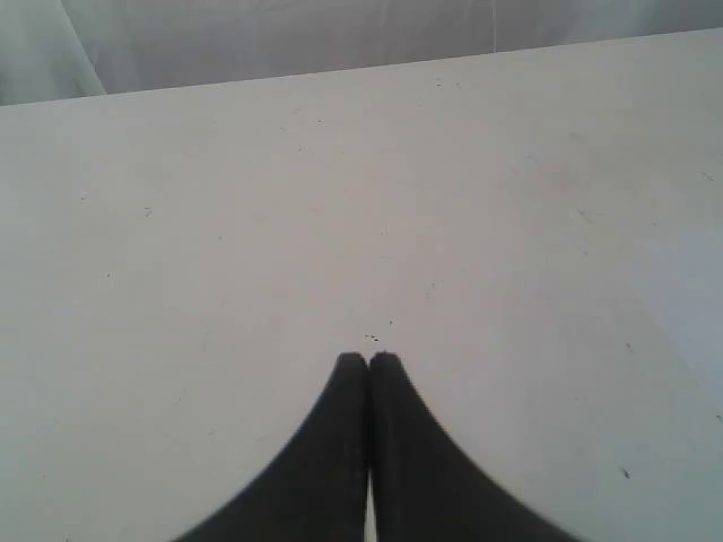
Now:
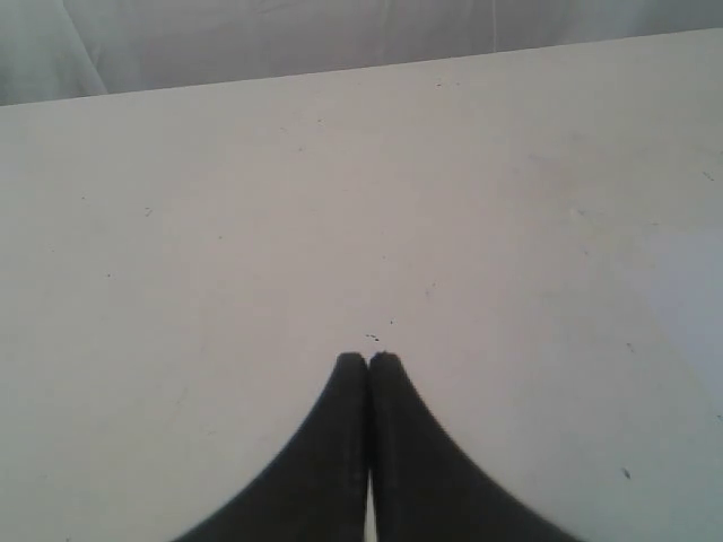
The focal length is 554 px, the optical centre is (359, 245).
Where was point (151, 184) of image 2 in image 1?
[150, 185]
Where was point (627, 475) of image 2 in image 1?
[626, 475]
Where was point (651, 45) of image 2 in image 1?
[650, 45]
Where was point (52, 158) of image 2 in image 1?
[51, 159]
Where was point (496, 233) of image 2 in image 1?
[495, 233]
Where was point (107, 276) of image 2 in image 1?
[106, 276]
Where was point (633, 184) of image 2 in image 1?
[632, 184]
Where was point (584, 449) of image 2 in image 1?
[584, 451]
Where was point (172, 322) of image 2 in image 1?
[170, 323]
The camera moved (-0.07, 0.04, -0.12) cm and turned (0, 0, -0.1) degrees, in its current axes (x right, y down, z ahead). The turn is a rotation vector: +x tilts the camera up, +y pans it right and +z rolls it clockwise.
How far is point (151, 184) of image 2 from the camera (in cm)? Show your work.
Same point in image 1: (150, 185)
Lens distortion: small
Without the rotation = (150, 185) rotated by (0, 0, 0.1) degrees = (150, 185)
Parallax in x = 150 - 151 = -1 px, too small to triangulate
Estimated depth ≈ 51.1 cm
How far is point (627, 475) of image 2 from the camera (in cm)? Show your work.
Same point in image 1: (626, 475)
Lens distortion: small
Without the rotation = (626, 475) rotated by (0, 0, 0.1) degrees = (626, 475)
Parallax in x = 626 - 627 = -1 px, too small to triangulate
Estimated depth ≈ 24.2 cm
